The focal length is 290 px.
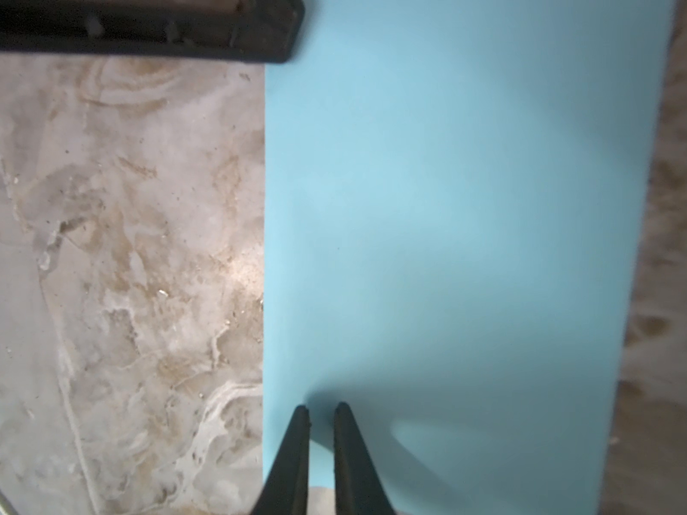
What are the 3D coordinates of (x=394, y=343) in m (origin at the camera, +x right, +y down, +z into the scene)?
(0.015, 0.024, 0.090)

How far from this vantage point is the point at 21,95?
0.368 ft

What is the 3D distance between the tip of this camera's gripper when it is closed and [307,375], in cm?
1.3

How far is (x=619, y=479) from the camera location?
3.24 inches

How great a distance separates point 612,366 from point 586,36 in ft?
0.25

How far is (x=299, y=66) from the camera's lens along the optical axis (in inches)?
3.38

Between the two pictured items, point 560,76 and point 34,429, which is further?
point 34,429

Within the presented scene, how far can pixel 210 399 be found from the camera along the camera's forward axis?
0.357ft

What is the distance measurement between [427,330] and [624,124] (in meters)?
0.07

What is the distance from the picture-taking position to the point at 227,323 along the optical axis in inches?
4.06

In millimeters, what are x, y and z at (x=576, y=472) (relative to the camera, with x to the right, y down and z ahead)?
(63, 55, 84)

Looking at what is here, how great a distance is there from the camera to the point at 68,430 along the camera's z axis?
0.427ft

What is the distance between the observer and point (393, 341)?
9.0 cm

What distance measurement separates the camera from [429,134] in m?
0.08

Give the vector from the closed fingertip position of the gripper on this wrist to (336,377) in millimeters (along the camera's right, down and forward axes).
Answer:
(6, -13, 1)

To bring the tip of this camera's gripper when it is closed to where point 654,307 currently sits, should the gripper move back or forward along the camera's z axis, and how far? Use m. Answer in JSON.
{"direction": "back", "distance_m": 0.018}

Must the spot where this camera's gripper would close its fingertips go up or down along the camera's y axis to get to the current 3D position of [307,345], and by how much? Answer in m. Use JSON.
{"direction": "up", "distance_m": 0.022}

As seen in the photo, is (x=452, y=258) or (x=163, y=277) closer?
(x=452, y=258)

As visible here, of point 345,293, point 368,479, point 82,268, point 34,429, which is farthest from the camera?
point 34,429

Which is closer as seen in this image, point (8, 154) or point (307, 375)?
point (307, 375)

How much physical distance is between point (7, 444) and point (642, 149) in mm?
286

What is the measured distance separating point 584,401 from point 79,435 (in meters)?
0.20

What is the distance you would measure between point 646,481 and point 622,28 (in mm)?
105

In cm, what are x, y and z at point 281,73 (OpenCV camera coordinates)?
(-1.9, -5.3, 8.7)

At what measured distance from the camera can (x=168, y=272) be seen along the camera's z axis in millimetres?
106

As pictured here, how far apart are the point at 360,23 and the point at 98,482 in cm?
20.7

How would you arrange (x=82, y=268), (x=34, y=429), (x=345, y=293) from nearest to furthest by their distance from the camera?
1. (x=345, y=293)
2. (x=82, y=268)
3. (x=34, y=429)
